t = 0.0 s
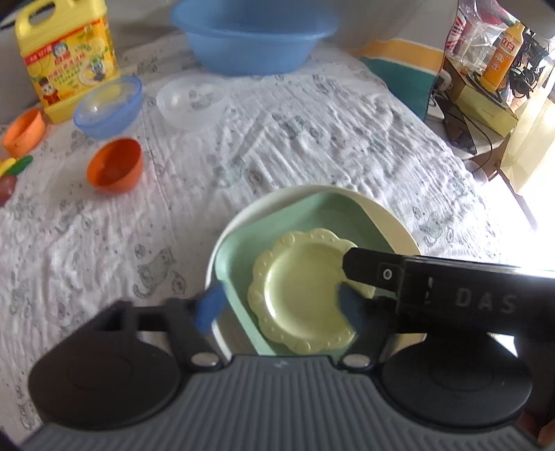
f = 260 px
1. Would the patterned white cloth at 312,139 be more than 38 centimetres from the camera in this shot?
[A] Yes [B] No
B
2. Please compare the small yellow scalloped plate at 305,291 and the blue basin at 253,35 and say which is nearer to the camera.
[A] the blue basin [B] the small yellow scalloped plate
B
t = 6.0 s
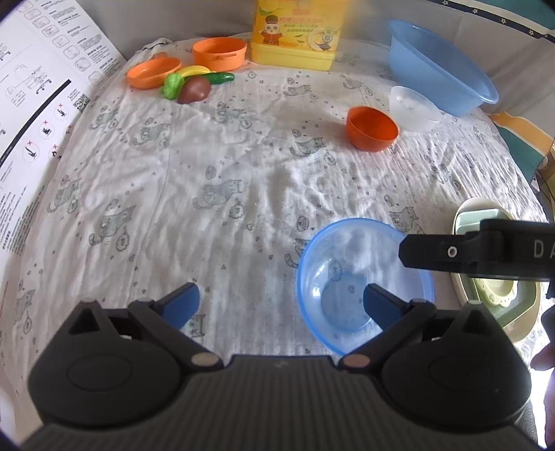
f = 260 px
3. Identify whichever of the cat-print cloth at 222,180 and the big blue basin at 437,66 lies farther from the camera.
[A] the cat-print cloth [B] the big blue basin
B
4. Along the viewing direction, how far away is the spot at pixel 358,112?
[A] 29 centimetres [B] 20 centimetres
A
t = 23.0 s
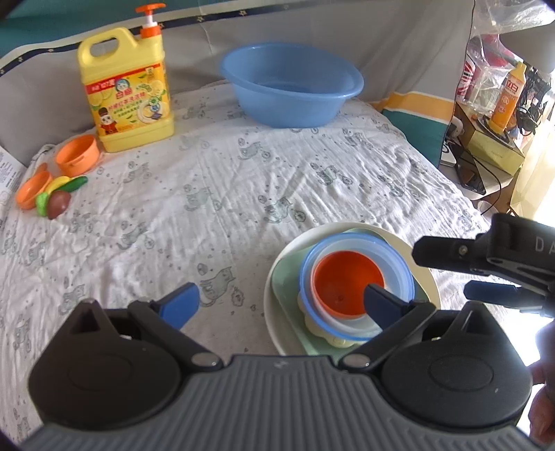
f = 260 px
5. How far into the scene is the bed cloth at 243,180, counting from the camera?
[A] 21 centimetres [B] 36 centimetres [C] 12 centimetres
B
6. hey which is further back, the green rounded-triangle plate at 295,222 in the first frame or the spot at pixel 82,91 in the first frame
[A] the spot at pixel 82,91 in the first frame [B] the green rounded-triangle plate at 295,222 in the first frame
A
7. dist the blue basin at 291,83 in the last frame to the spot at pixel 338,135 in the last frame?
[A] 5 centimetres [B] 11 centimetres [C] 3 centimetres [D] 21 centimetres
D
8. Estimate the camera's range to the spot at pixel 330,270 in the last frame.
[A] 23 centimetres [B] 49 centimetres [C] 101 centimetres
A
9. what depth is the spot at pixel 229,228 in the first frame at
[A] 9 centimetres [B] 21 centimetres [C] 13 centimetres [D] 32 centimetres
B
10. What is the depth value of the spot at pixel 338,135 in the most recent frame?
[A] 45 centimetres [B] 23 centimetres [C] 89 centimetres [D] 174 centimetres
A
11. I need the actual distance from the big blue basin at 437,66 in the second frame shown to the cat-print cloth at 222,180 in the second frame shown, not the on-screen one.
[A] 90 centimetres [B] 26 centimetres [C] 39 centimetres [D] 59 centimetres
C
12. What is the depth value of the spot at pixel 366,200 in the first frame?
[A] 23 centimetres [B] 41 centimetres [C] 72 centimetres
A
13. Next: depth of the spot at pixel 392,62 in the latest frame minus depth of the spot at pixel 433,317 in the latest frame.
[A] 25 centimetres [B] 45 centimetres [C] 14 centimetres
B
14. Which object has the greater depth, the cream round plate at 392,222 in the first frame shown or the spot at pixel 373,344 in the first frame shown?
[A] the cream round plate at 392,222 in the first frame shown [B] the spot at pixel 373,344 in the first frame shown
A
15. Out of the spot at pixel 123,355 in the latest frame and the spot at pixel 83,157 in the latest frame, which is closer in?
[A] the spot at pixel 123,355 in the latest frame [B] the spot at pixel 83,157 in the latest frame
A
